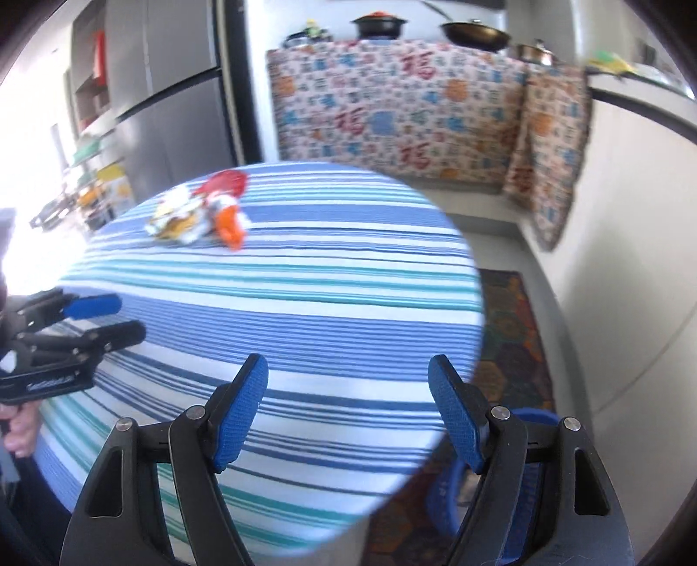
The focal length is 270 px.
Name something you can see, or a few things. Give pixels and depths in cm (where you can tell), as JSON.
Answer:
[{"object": "blue trash basket", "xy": [532, 487]}, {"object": "patterned rug", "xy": [510, 338], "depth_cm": 70.6}]

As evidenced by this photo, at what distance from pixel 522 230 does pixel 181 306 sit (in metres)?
1.166

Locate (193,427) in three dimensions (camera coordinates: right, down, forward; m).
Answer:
(-0.045, 0.041, 0.063)

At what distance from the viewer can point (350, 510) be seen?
0.113 meters

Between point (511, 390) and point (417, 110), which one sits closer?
point (511, 390)

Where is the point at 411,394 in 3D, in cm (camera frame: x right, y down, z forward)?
(4.4, 7.1, 16.8)

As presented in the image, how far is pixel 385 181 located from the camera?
0.432 metres

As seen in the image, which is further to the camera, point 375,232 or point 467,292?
point 375,232

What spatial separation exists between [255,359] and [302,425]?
3.03 inches

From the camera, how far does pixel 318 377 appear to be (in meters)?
0.181

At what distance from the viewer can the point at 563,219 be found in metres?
0.612

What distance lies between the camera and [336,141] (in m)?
0.919

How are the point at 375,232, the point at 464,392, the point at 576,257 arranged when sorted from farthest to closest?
the point at 576,257 > the point at 375,232 > the point at 464,392

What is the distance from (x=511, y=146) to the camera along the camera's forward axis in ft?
2.525

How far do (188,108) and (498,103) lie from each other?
123.1 centimetres

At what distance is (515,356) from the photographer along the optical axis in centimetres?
66.2

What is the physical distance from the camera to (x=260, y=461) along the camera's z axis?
5.33 inches

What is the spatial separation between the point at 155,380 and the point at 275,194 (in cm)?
33.4
